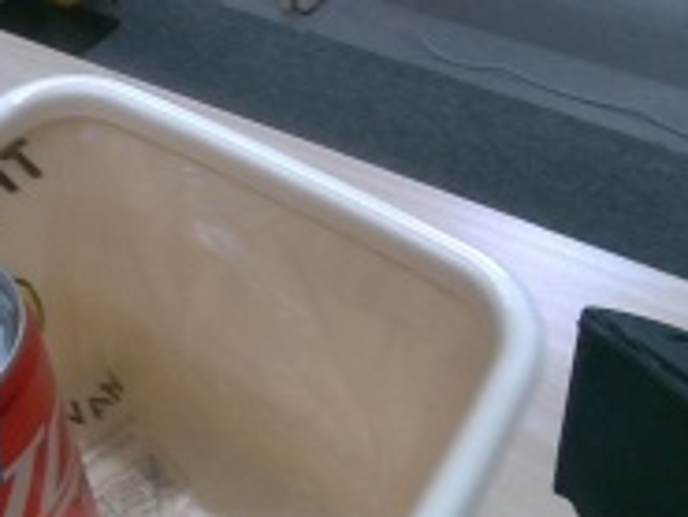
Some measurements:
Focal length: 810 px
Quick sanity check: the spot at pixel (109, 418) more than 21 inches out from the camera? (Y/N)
N.
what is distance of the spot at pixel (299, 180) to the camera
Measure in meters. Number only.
0.209
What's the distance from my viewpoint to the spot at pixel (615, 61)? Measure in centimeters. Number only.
175.7
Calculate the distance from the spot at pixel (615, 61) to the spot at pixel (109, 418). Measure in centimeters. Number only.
164.9
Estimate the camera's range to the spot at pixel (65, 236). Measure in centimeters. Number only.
25.0
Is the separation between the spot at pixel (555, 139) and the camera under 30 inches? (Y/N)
N.
